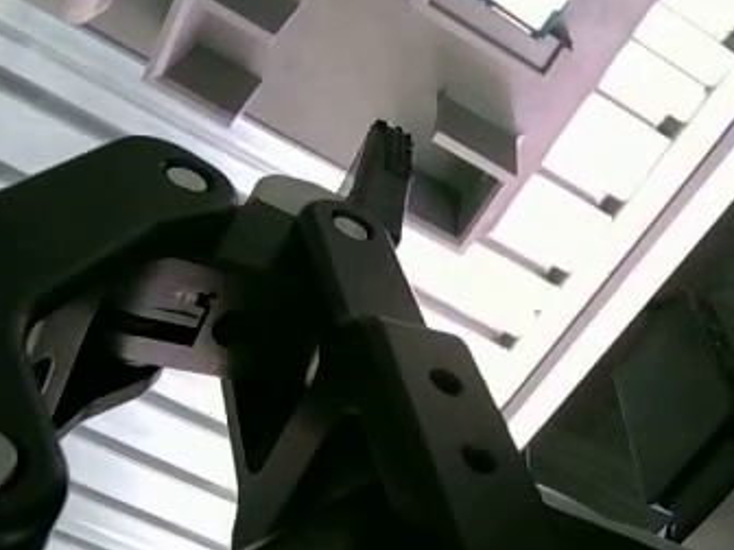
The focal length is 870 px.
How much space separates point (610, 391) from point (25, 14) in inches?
49.68

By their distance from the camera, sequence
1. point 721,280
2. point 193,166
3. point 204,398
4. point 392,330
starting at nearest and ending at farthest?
1. point 392,330
2. point 193,166
3. point 204,398
4. point 721,280

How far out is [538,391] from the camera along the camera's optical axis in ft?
1.31

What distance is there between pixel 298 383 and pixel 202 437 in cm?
34.3

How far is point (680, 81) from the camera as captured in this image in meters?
0.32

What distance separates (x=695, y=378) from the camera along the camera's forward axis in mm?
136

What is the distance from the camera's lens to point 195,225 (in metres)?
0.11

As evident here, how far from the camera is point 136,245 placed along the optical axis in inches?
3.85

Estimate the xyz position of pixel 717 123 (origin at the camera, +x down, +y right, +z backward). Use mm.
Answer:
(-60, 137, -326)

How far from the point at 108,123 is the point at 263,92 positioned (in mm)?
69

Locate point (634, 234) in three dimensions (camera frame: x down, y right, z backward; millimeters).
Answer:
(-17, 113, -356)

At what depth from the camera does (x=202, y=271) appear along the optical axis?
10.7 centimetres

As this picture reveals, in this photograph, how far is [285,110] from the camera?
0.34m

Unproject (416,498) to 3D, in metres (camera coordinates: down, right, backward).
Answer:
(0.020, 0.004, -0.077)

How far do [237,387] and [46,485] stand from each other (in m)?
0.05

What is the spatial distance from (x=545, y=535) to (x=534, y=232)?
29.4 cm

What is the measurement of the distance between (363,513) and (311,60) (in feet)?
0.89

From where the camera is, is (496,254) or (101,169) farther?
(496,254)

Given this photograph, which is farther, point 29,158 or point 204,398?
point 204,398

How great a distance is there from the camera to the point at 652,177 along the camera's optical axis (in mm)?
342

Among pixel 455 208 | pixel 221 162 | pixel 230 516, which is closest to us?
pixel 455 208

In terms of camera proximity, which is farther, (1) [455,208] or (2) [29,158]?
(2) [29,158]

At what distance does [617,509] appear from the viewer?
62.72 inches
